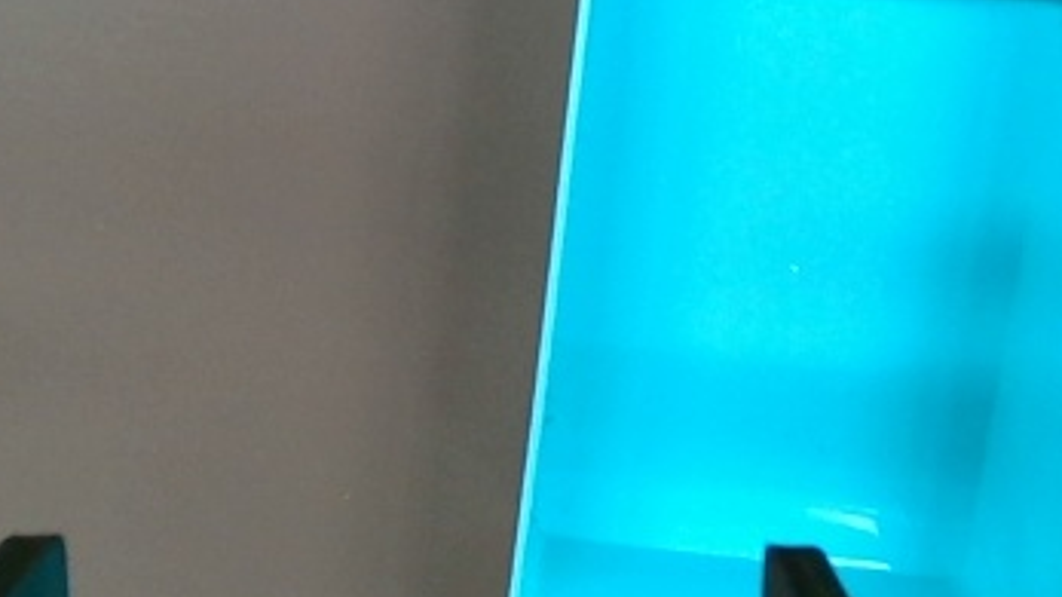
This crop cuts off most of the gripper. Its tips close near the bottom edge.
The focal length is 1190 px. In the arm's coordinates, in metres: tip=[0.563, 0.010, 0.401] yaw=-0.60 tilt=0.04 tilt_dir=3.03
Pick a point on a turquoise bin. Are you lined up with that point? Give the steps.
Turquoise bin: pixel (873, 166)
Spot straight below the gripper: (501, 150)
Offset right in the picture ≈ 0.177 m
Offset up in the picture ≈ -0.010 m
Picture right, in the arm's axes = (cos(yaw), sin(yaw)) = (cos(-0.60), sin(-0.60)) = (0.825, -0.565)
Picture up, in the arm's axes = (-sin(yaw), cos(yaw)) = (0.565, 0.825)
Move = offset right · picture right + offset up · picture up = 0.177 · (0.825, -0.565) + (-0.010) · (0.565, 0.825) = (0.140, -0.108) m
New position = tip + move = (0.563, 0.010) + (0.140, -0.108) = (0.703, -0.098) m
Length of the move = √(0.140² + (-0.108)²) = 0.177 m
Lined up (within 0.02 m)? 0.177 ≥ 0.02, so no
